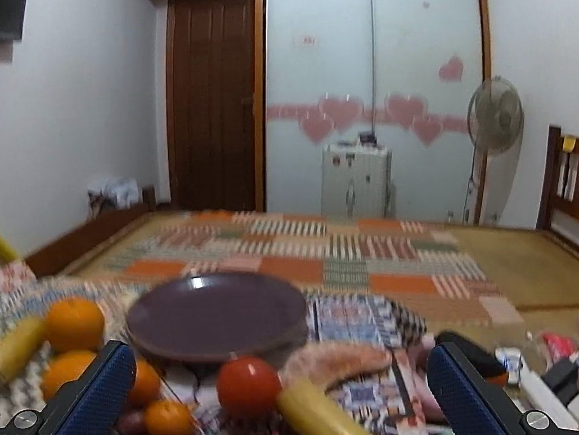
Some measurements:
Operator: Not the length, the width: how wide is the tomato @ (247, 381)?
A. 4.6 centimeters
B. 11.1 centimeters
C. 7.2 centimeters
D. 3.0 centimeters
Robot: A
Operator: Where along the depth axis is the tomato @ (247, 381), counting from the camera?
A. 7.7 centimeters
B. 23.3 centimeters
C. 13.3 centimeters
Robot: B
